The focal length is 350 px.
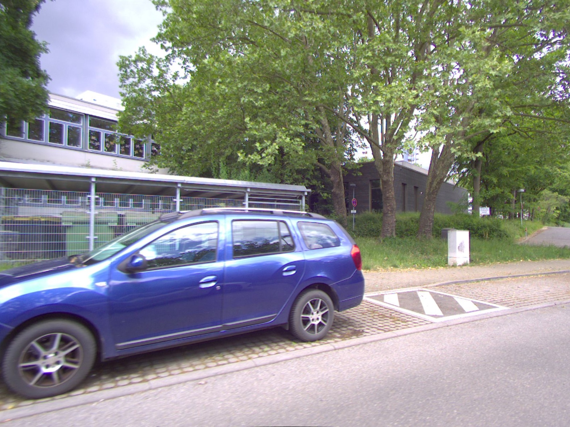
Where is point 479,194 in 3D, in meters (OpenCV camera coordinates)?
(16.23, -1.50, 28.93)

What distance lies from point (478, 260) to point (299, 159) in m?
7.85

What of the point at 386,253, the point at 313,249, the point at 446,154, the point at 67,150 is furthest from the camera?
the point at 67,150

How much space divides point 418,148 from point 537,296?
419 cm

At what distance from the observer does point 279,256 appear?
4.01 metres

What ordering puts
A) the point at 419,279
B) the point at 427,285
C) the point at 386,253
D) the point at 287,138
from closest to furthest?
the point at 427,285 → the point at 419,279 → the point at 287,138 → the point at 386,253

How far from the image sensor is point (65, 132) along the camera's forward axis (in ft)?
79.3

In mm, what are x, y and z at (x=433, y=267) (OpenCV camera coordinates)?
(4227, 1491, 9918)

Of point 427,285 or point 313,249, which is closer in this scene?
point 313,249

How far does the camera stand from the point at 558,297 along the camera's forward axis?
662cm

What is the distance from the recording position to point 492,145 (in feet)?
103

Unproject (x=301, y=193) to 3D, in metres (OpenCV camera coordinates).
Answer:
(0.58, -0.66, 12.15)

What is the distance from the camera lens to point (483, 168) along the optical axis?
33.1 metres

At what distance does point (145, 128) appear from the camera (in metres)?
20.1

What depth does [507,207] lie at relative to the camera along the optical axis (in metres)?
35.6

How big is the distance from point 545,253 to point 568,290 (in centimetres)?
779

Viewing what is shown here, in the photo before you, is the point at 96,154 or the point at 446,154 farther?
the point at 96,154

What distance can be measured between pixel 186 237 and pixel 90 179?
5.69 metres

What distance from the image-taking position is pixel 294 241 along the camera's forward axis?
165 inches

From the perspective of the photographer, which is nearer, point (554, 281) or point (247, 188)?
point (554, 281)

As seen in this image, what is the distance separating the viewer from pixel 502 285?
7.65 meters

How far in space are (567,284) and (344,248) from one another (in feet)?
21.5

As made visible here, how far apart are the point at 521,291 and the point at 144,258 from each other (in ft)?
23.7
